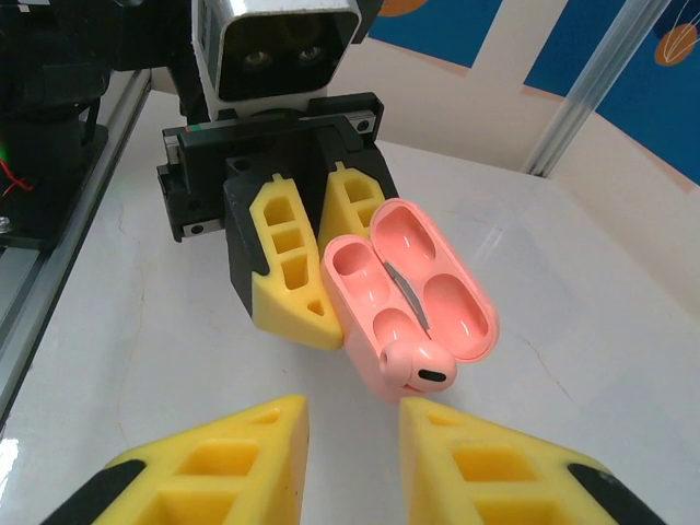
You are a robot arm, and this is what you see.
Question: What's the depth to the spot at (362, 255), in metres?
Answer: 0.151 m.

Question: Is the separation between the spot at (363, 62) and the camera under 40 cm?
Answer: No.

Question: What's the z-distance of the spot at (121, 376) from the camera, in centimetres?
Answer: It's roughly 27.5 cm from the lens.

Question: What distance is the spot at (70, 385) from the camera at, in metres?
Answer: Its depth is about 0.261 m.

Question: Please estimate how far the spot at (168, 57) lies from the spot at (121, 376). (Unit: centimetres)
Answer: They're about 19.6 cm apart.

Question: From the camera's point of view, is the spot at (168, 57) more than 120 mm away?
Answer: Yes.

